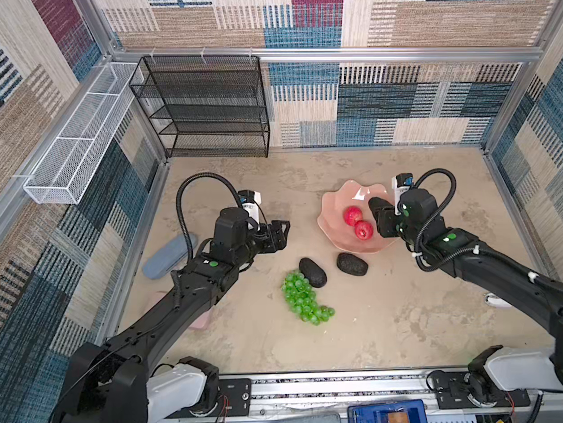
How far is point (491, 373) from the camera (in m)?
0.64
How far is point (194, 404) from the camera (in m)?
0.62
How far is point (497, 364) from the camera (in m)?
0.62
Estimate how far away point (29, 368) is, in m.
0.68
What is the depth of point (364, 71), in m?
1.04
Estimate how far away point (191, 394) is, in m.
0.61
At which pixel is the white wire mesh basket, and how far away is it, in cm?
(61, 172), 72.0 cm
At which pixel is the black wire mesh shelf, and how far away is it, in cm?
(191, 104), 111.7 cm
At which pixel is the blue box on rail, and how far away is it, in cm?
(398, 419), 66.8 cm
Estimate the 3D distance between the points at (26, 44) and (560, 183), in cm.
129.6
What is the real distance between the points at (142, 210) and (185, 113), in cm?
35.4
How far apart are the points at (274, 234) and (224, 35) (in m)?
0.57
